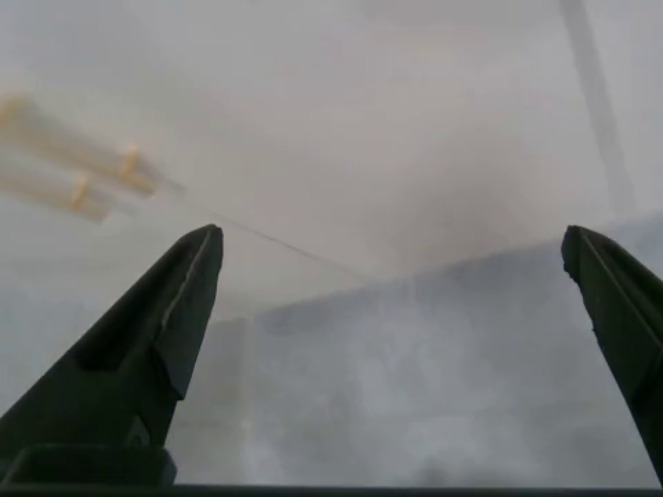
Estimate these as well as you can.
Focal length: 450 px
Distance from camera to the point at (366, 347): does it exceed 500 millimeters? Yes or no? yes
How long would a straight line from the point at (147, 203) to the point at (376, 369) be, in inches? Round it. 23 inches
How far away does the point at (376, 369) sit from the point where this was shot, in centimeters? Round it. 87 centimeters
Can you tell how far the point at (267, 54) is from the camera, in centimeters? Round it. 26 centimeters
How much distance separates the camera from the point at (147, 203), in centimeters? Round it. 42 centimeters
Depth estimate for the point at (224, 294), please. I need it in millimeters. 662 millimeters
